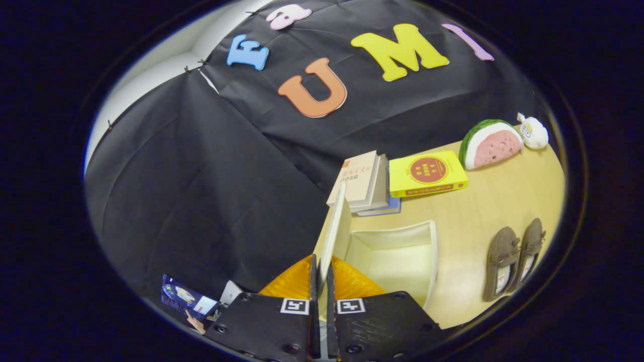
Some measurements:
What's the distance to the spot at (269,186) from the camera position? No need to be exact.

37 inches

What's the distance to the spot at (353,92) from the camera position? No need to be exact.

25 inches

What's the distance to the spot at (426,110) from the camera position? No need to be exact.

23 inches

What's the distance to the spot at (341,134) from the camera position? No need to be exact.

33 inches

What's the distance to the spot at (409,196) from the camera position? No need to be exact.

21 inches

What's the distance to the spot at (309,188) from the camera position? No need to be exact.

43 inches

